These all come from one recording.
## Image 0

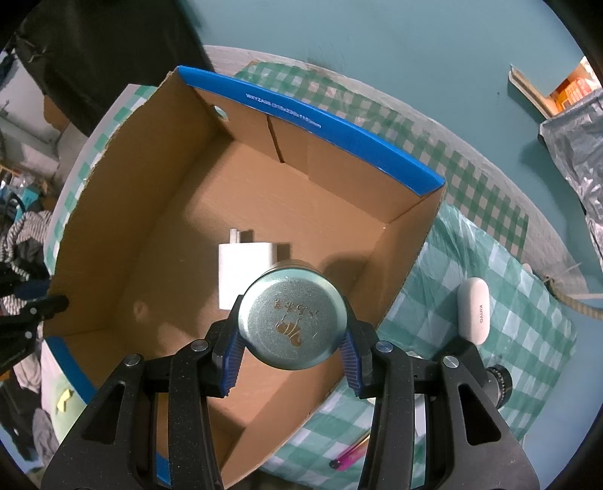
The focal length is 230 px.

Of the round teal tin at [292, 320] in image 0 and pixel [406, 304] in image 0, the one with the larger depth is pixel [406, 304] in image 0.
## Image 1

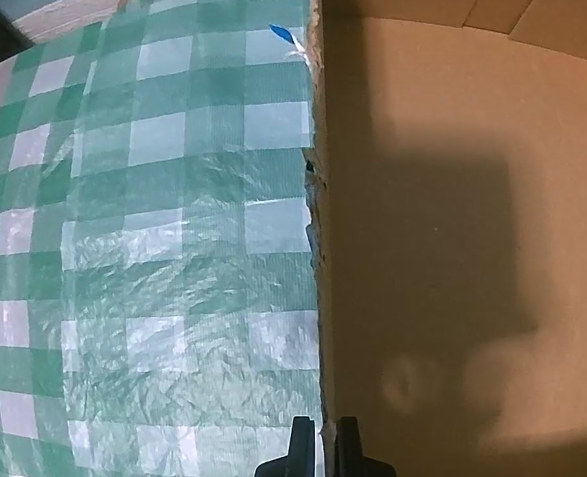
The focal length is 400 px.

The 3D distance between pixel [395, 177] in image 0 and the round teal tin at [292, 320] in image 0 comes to 4.1 inches.
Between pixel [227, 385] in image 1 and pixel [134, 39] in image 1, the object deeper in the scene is pixel [134, 39] in image 1.
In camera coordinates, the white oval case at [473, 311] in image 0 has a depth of 6.8 inches.
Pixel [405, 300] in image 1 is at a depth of 7.7 inches.
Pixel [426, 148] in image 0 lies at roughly 21.8 inches from the camera.
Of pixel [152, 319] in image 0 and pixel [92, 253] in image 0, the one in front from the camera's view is pixel [92, 253] in image 0.
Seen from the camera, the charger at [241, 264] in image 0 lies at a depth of 7.7 inches.
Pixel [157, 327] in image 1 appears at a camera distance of 8.0 inches.
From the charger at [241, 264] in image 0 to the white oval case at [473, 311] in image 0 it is 9.1 inches.
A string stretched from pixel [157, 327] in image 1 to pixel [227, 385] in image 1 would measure 2.0 inches.
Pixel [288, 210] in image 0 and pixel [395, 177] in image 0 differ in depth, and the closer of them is pixel [395, 177] in image 0.
